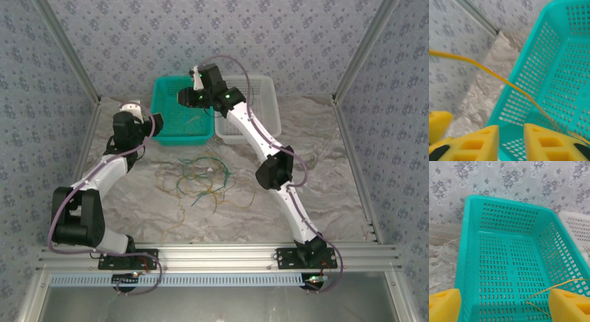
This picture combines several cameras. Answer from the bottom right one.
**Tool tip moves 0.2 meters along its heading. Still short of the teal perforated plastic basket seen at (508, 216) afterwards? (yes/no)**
yes

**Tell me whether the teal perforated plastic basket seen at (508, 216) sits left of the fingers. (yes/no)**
no

